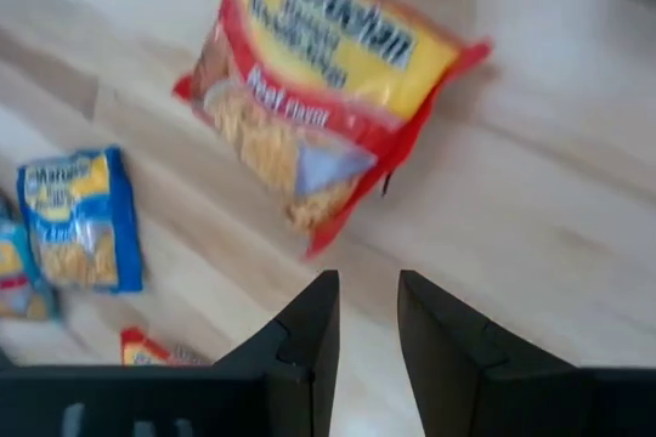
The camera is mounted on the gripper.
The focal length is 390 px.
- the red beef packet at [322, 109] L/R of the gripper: left
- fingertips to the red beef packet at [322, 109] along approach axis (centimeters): 8
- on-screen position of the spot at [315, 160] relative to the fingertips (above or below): above
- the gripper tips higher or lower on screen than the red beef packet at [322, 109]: lower
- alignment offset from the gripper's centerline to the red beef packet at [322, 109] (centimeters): 2 to the left, 4 up
